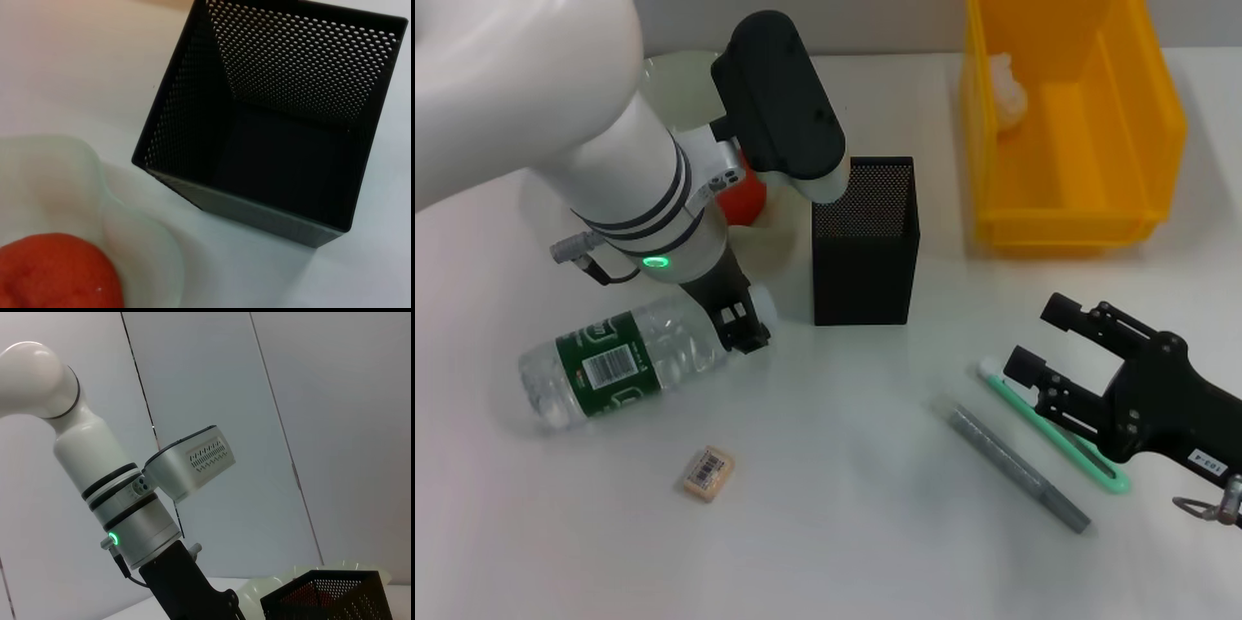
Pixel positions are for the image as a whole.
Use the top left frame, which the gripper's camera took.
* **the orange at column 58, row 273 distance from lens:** 19.0 centimetres
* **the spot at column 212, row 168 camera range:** 23.5 centimetres
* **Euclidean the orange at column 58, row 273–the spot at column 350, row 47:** 17.0 centimetres
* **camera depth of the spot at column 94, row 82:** 27.1 centimetres
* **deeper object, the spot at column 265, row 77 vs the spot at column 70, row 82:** the spot at column 70, row 82
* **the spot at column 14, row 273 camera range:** 18.1 centimetres
